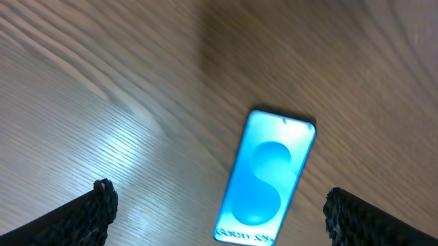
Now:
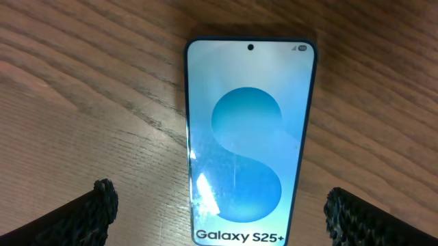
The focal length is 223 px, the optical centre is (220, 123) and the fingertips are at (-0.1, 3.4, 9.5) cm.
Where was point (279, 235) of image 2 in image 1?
[270, 237]
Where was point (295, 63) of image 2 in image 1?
[304, 134]
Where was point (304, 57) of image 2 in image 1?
[310, 132]
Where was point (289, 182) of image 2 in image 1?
[285, 200]
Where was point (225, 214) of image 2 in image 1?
[240, 219]
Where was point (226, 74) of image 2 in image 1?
[267, 133]
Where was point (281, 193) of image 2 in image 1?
[279, 207]
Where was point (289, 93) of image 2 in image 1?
[297, 149]
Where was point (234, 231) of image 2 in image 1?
[242, 232]
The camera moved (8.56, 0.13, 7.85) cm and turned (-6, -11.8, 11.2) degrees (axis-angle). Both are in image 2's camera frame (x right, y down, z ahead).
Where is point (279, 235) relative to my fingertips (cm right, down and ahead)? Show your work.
Same point in image 1: (270, 237)
Lens distortion: small
Without the rotation = (270, 237) rotated by (6, 11.8, -11.2) degrees = (338, 200)
Disparity in x = 338 - 279 = 59 px
Pixels from centre = 338 - 220 = 118 px
Depth = (focal length * move right - pixels from centre * move ahead) / disparity = (223 * 8.56 - 118 * 7.85) / 59 = (1908.88 - 926.3) / 59 = 982.58 / 59 = 16.7 cm
Right of the camera = (x - centre x) * depth / focal length = (279 - 220) * 16.7 / 223 = 4.4 cm
Down from the camera = (y - centre y) * depth / focal length = (235 - 123) * 16.7 / 223 = 8.4 cm
Offset = (right, down, depth) - fingertips = (4.4, 8.4, 16.7) - (-0.1, 3.4, 9.5) = (4.5, 5.0, 7.2) cm
Between the fingers? no
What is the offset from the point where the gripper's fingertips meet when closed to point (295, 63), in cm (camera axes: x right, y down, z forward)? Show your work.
Same point in image 1: (304, 134)
Lens distortion: small
Without the rotation = (304, 134) rotated by (6, 11.8, -11.2) degrees = (360, 87)
Disparity in x = 360 - 295 = 65 px
Pixels from centre = 360 - 220 = 140 px
Depth = (focal length * move right - pixels from centre * move ahead) / disparity = (223 * 8.56 - 140 * 7.85) / 65 = (1908.88 - 1099) / 65 = 809.88 / 65 = 12.5 cm
Right of the camera = (x - centre x) * depth / focal length = (295 - 220) * 12.5 / 223 = 4.2 cm
Down from the camera = (y - centre y) * depth / focal length = (63 - 123) * 12.5 / 223 = -3.4 cm
Offset = (right, down, depth) - fingertips = (4.2, -3.4, 12.5) - (-0.1, 3.4, 9.5) = (4.3, -6.8, 3.0) cm
Between the fingers? no
